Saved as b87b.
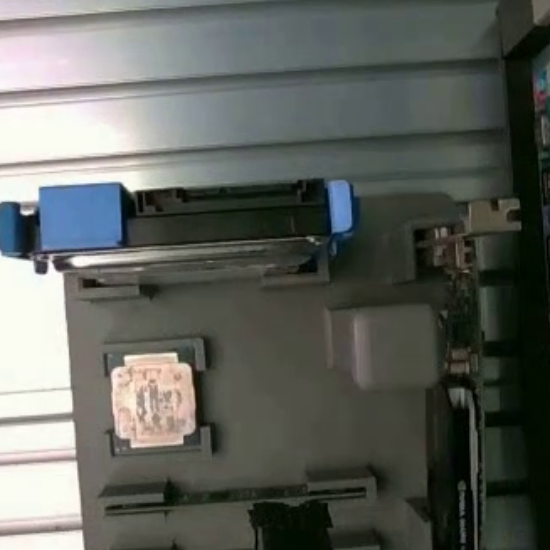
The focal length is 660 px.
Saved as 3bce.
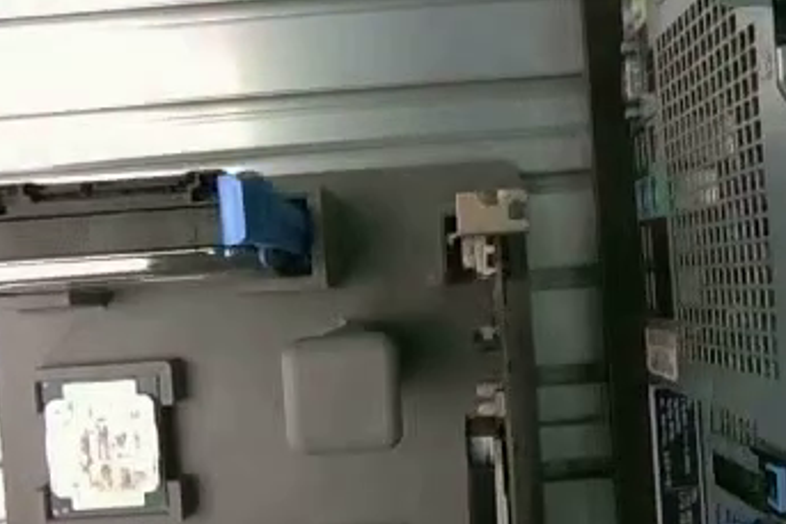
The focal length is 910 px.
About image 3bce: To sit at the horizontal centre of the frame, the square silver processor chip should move right.
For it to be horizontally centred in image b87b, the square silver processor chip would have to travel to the right.
